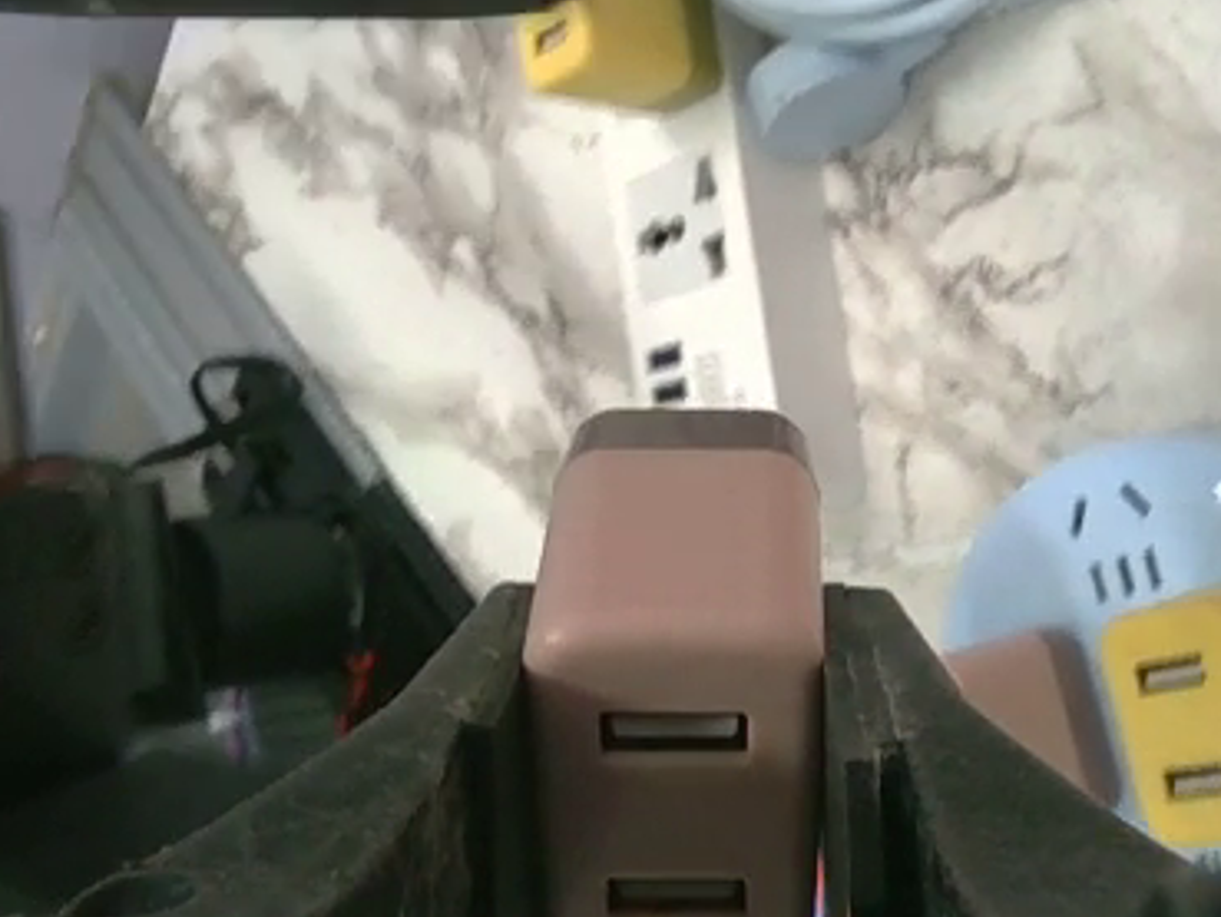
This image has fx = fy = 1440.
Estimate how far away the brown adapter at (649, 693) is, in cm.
11.4
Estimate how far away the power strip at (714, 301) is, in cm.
38.8
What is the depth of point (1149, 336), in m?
0.32
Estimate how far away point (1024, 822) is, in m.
0.08
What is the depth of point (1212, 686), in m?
0.23
